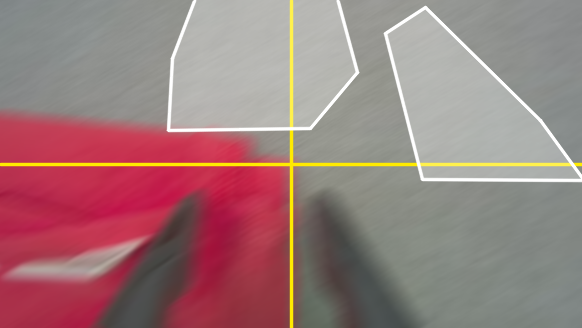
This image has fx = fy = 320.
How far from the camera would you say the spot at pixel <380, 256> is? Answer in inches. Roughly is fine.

Close to 5 inches.

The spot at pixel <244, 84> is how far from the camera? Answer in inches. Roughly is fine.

The spot at pixel <244, 84> sits about 5 inches away.

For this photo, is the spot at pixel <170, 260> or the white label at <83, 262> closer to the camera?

The spot at pixel <170, 260> is the nearer one.

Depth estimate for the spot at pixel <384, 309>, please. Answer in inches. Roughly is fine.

It's about 3 inches away.

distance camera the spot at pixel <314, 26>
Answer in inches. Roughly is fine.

It's about 5 inches away.

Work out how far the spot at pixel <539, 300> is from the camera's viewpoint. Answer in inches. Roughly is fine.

Approximately 5 inches.

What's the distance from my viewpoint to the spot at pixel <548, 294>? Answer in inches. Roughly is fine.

It's about 5 inches away.

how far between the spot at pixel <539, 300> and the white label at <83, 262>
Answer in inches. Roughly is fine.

That's roughly 6 inches.

